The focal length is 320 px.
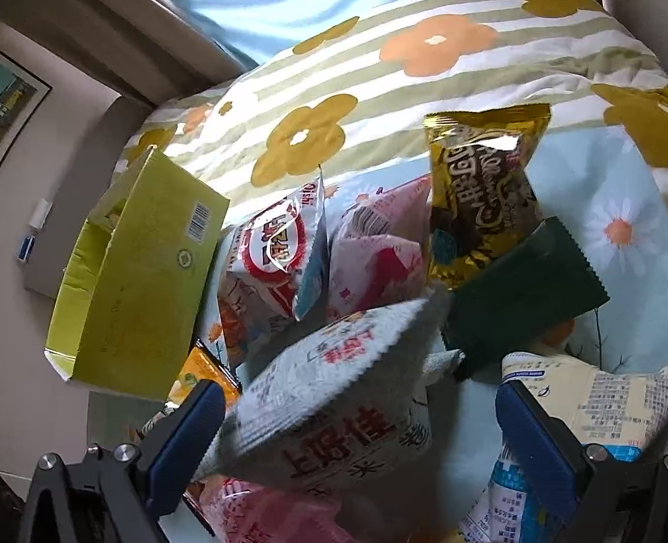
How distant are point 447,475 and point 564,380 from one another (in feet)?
0.295

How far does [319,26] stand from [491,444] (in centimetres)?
151.8

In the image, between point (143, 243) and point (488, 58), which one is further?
point (488, 58)

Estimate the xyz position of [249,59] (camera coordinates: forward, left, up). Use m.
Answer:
(1.301, 0.437, 1.057)

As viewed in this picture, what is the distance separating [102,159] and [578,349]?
5.697 feet

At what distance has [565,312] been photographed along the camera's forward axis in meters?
0.129

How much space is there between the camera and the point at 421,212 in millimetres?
193

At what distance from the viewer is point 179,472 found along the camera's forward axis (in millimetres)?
71

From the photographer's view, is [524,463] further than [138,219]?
No

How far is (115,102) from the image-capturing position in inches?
47.75

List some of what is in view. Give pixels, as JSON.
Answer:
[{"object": "grey-white puffed bag", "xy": [336, 422]}, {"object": "table", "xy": [634, 249]}]

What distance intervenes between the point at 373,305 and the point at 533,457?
0.433 ft

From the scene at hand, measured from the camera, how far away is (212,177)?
87.9cm

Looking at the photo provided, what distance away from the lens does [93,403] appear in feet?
1.315

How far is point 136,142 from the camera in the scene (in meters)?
1.204

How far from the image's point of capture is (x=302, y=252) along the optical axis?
7.43 inches

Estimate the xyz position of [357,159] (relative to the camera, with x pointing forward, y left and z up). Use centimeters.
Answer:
(56.2, -4.1, 20.6)

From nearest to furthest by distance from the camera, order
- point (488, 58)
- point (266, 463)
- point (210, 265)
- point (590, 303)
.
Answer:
point (266, 463)
point (590, 303)
point (210, 265)
point (488, 58)
